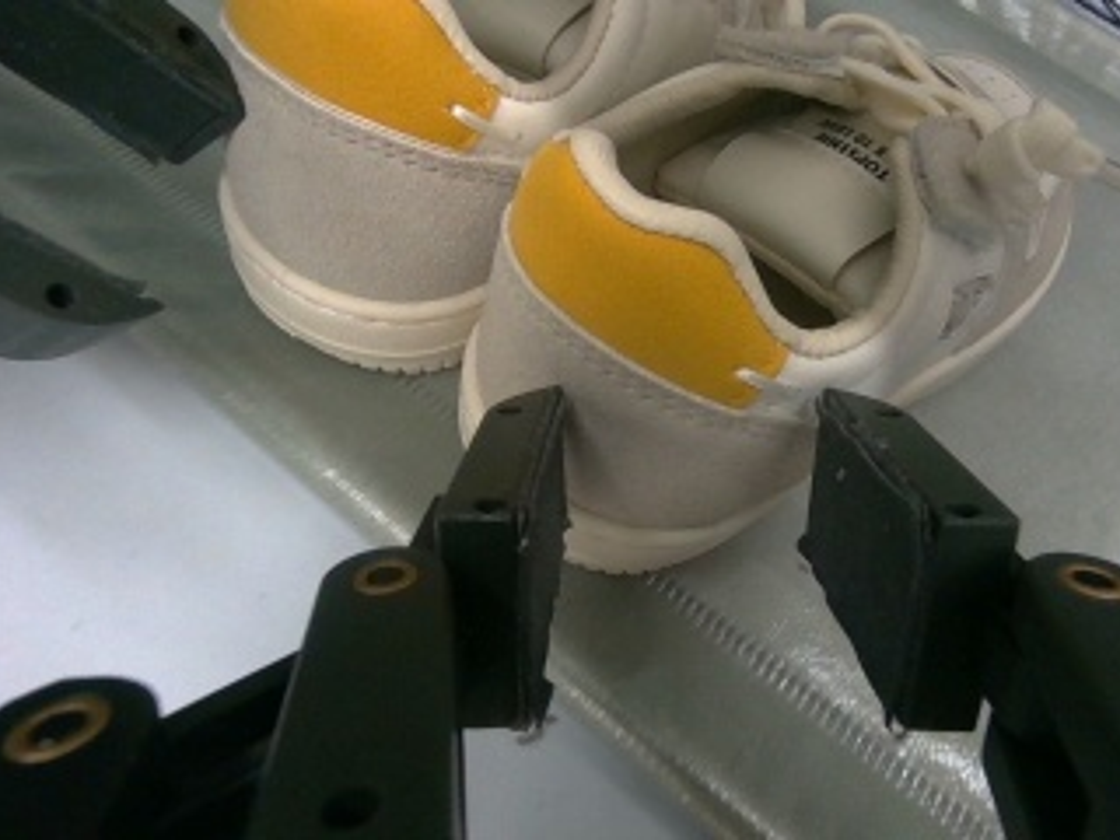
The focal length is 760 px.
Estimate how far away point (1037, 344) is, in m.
0.182
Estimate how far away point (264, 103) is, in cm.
11.3
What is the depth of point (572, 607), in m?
0.129
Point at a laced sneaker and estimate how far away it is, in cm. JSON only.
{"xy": [789, 232], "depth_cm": 10.1}
